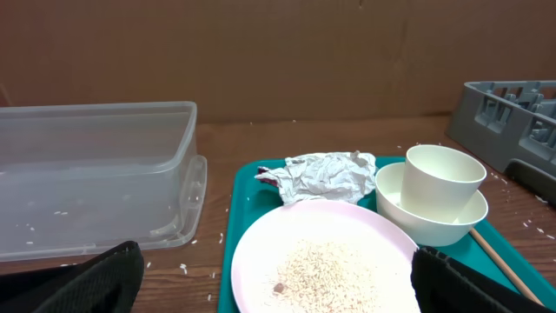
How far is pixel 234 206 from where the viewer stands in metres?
0.35

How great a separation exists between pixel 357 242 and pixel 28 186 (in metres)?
0.32

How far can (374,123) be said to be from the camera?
0.61 meters

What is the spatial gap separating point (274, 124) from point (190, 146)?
29.9 centimetres

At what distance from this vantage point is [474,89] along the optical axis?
502mm

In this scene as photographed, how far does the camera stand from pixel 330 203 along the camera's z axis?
34.0cm

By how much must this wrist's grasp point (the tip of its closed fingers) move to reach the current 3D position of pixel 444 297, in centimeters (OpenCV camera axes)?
(4.8, 0.6, -1.6)

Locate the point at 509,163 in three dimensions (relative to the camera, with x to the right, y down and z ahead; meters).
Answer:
(0.356, 0.009, 0.432)

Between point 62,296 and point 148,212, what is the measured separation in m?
0.24

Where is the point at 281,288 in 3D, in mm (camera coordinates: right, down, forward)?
(3, 122, 261)

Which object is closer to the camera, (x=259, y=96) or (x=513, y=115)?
(x=513, y=115)

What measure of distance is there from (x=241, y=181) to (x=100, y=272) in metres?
0.33

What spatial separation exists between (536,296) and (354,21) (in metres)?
0.48

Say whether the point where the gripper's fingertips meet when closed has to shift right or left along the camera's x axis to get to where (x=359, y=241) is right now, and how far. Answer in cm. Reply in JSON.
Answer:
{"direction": "right", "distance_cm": 8.9}

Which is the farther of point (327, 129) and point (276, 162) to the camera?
point (327, 129)

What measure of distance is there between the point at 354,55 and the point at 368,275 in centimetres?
44.0

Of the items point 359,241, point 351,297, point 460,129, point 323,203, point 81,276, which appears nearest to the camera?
point 81,276

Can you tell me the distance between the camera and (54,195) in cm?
25.9

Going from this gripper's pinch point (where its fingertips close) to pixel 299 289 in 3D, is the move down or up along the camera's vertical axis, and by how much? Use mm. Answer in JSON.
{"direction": "down", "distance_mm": 89}

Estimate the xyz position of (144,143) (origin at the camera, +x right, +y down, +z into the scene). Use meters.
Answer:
(-0.210, -0.021, 0.440)

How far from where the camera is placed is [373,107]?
63.5 cm

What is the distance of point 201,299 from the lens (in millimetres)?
258

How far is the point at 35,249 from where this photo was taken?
30.2 cm

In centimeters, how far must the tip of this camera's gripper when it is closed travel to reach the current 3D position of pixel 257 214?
26.5

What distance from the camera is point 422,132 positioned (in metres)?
0.58

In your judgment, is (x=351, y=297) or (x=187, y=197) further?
(x=187, y=197)

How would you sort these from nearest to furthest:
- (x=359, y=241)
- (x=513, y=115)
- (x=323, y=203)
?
(x=359, y=241) → (x=323, y=203) → (x=513, y=115)
